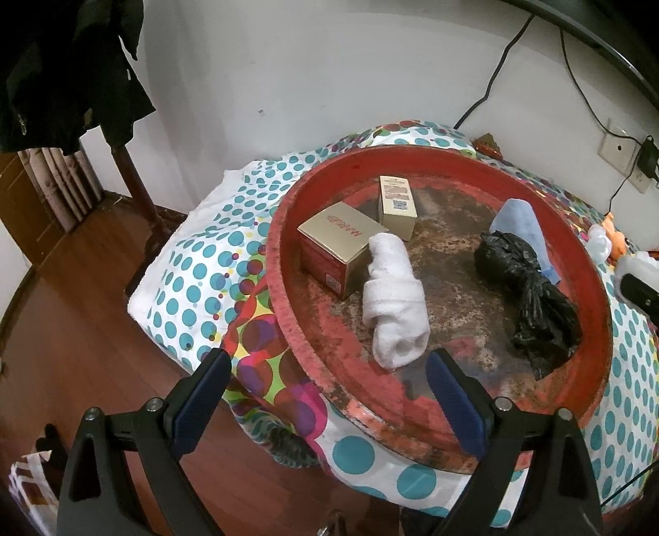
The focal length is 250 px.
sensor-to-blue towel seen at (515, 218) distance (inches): 7.3
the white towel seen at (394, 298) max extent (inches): 3.1
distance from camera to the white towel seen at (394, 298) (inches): 5.0
